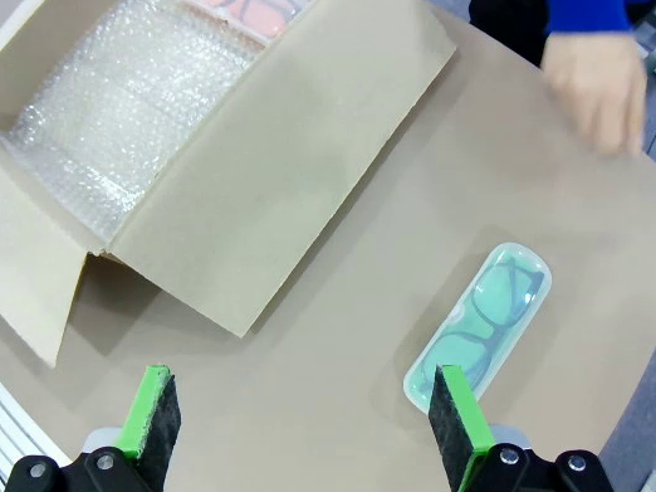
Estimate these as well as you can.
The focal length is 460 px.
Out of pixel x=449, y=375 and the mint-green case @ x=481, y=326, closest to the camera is pixel x=449, y=375.
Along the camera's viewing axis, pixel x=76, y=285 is 29 centimetres out.
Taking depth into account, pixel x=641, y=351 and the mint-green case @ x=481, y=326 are 19 centimetres apart.
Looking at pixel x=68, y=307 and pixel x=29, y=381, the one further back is pixel x=29, y=381.
